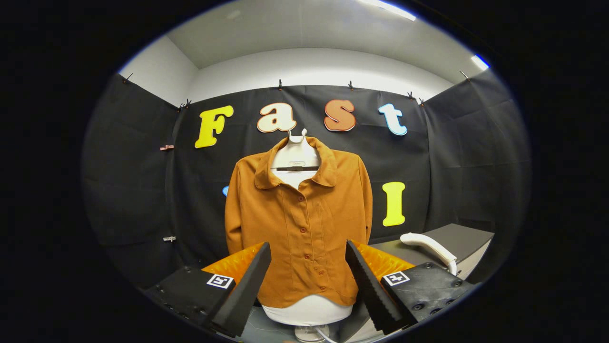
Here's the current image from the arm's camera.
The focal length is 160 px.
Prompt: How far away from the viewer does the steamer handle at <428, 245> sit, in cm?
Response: The steamer handle at <428, 245> sits about 33.8 cm away.

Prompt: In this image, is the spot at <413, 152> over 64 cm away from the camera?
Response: Yes

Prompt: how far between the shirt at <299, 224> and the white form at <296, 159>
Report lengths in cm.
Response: It comes to 20.0 cm.

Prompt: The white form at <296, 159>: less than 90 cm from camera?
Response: Yes

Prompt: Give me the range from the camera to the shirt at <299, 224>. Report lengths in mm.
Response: I'd say 391 mm.

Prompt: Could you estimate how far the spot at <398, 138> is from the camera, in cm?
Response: Roughly 89.1 cm from the viewpoint.

